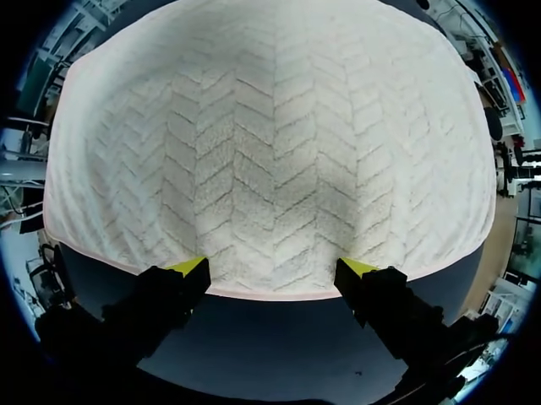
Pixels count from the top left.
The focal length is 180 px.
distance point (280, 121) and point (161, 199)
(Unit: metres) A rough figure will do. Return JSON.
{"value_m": 0.10}
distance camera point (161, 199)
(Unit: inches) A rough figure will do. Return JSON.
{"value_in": 4}
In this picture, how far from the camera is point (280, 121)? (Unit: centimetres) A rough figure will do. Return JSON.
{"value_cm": 10}
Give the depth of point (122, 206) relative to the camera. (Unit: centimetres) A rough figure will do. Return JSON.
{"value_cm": 11}
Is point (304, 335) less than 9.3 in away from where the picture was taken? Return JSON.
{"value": true}
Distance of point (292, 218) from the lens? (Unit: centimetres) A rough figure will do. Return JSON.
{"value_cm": 10}
